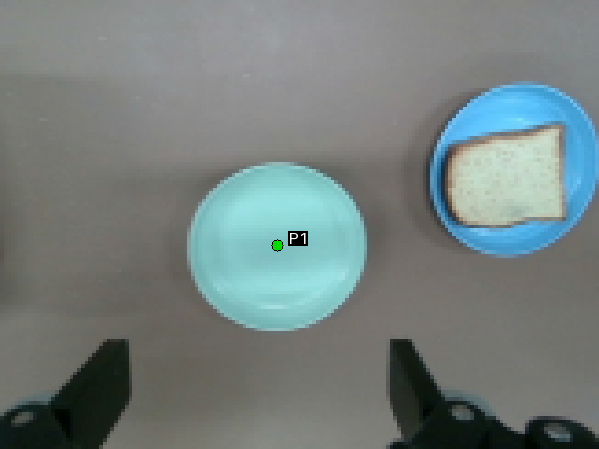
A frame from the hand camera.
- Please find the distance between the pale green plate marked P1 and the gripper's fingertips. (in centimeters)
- 35.1 centimeters
